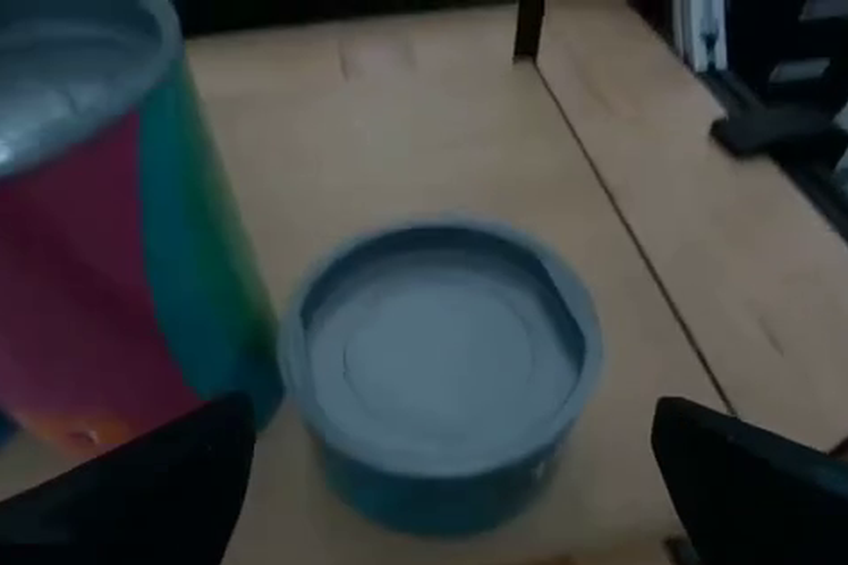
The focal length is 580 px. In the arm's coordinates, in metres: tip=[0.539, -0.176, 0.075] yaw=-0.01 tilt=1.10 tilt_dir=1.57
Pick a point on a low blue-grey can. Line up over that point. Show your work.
Low blue-grey can: at (439, 365)
Going straight down, the gripper lands at: (468, 432)
Offset right in the picture ≈ -0.005 m
Offset up in the picture ≈ 0.016 m
Picture right, in the arm's axes = (cos(yaw), sin(yaw)) = (cos(-0.01), sin(-0.01)) = (1.000, -0.010)
Picture up, in the arm's axes = (-sin(yaw), cos(yaw)) = (0.010, 1.000)
Move = offset right · picture right + offset up · picture up = -0.005 · (1.000, -0.010) + 0.016 · (0.010, 1.000) = (-0.005, 0.016) m
Target = tip + move = (0.539, -0.176) + (-0.005, 0.016) = (0.534, -0.160) m
Distance to move = √((-0.005)² + 0.016²) = 0.017 m
Lined up before the move (within 0.02 m)? 0.017 < 0.02, so yes
